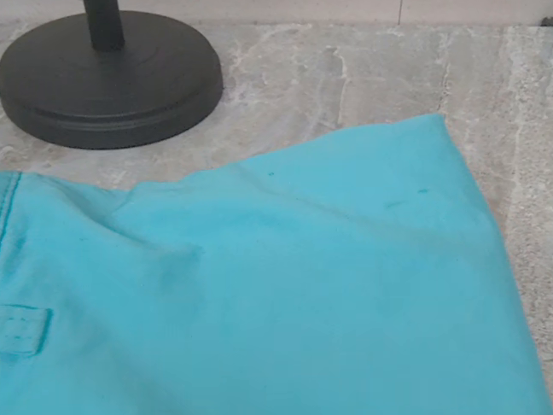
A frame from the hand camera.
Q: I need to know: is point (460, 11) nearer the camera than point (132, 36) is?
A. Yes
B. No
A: B.
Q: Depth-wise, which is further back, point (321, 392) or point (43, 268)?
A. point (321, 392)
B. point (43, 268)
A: B.
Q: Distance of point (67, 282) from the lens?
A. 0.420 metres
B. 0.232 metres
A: B.
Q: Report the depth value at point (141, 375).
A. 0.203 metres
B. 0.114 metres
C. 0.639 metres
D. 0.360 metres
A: A.
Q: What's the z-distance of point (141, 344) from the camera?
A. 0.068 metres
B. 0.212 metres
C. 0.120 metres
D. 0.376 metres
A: B.
